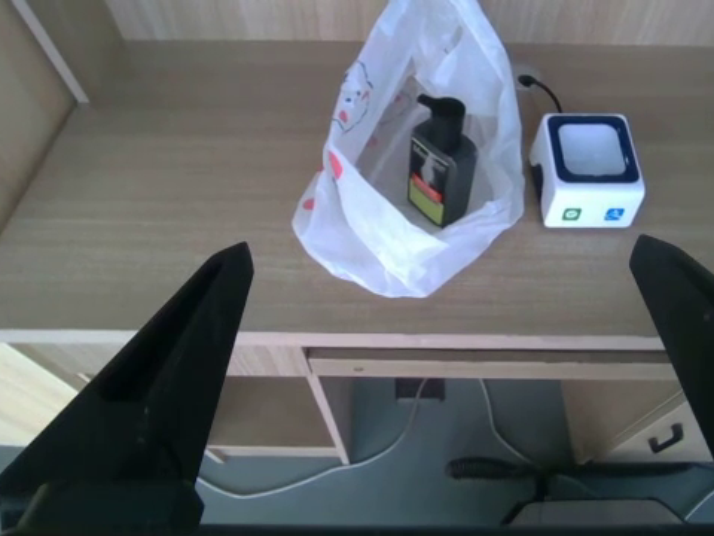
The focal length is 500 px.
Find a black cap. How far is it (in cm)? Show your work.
Pixel: (448, 110)
Edges: (436, 147), (442, 98)
Apparent size = sqrt((442 - 436)^2 + (147 - 98)^2) = 49 px
Actual size ≈ 4.0 cm
Depth = focal length * actual size / apparent size = 500 * 4.0 / 49 = 40.8 cm
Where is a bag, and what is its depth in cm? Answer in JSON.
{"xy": [432, 52], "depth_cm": 56.7}
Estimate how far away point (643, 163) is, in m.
0.569
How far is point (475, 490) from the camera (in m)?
1.007
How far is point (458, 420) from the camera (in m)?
1.089
